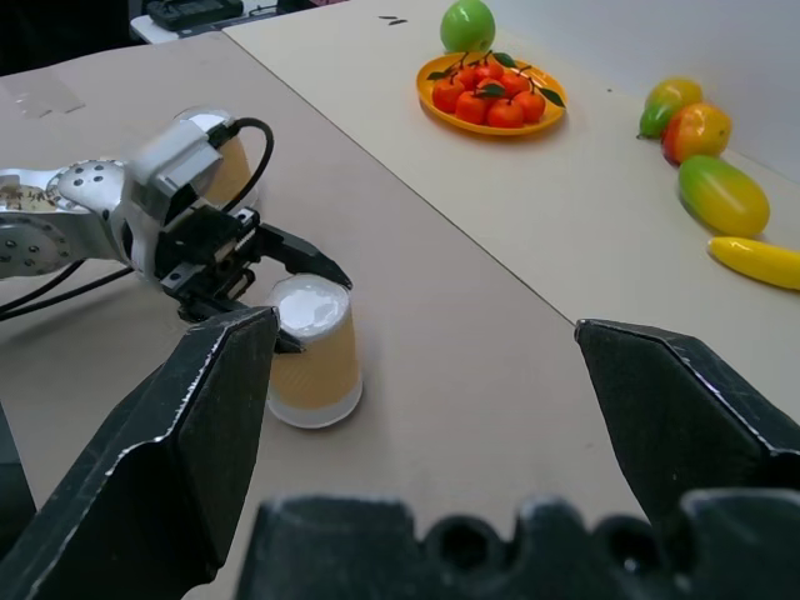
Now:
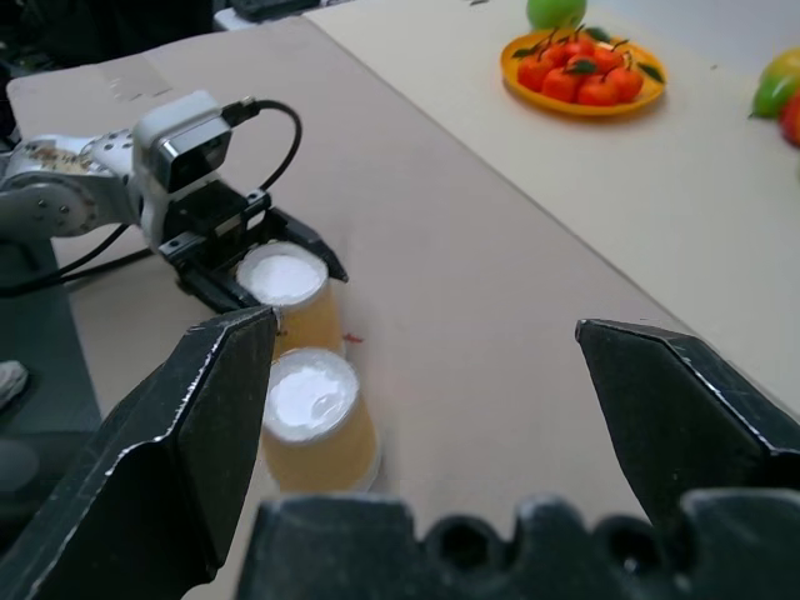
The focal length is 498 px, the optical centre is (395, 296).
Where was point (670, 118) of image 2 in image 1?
[571, 138]
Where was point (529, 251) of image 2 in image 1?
[443, 267]
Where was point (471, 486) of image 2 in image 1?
[391, 492]
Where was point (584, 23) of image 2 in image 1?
[492, 48]
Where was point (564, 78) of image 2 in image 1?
[474, 100]
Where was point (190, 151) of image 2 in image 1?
moved
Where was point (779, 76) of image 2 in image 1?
[660, 102]
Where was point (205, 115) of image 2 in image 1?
moved
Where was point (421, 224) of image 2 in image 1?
[342, 243]
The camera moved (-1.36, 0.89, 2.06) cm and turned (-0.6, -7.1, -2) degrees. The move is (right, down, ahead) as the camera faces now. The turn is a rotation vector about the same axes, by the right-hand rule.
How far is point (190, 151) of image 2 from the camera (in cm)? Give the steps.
Match in image 1: it moved, so can't triangulate
Estimated depth ≈ 27.0 cm
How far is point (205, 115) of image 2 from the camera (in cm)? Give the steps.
Match in image 1: it moved, so can't triangulate
Estimated depth ≈ 27.8 cm
